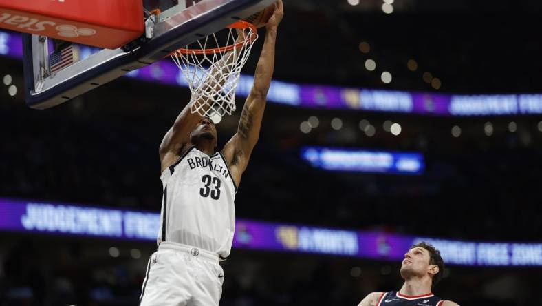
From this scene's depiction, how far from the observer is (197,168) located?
4.66m

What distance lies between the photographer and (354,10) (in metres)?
28.2

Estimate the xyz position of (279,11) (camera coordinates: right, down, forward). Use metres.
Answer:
(0.05, -0.89, 4.95)

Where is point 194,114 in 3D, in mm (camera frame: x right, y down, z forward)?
(-470, -234, 4801)

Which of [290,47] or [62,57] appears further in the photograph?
[290,47]

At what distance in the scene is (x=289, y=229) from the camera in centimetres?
1659

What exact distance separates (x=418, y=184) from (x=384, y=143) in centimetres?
207

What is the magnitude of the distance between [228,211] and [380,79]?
22045mm

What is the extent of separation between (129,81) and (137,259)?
4536mm

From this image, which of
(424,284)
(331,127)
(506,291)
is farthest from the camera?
(331,127)

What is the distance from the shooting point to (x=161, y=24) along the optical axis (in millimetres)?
4117

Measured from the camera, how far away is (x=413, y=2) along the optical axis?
29141 mm

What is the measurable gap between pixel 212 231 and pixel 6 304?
26.3ft

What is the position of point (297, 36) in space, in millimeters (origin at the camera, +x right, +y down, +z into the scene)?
(867, -3795, 25656)

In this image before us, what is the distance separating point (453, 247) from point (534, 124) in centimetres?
902

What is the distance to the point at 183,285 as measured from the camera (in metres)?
4.34

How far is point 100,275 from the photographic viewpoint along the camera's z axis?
669 inches

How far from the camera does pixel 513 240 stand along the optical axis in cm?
1961

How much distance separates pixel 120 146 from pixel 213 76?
1247 cm

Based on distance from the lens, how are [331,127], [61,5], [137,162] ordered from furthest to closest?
1. [331,127]
2. [137,162]
3. [61,5]

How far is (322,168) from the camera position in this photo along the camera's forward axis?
2355cm

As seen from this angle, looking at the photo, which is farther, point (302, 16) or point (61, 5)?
point (302, 16)

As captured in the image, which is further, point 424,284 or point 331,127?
point 331,127
